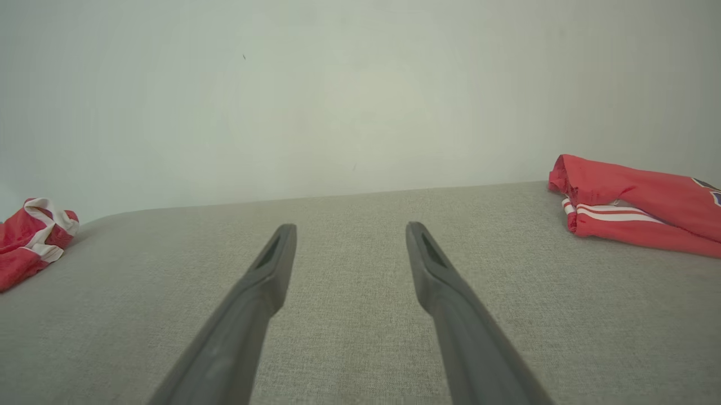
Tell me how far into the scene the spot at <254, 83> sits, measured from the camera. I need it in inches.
around 22.1 inches
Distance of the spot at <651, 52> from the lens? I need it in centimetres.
around 43.6 centimetres
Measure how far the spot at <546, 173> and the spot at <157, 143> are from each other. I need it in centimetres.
around 88.5 centimetres
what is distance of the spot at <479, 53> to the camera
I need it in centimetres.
around 48.3 centimetres
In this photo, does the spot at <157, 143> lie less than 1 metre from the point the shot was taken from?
yes
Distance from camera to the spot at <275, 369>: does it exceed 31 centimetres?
no
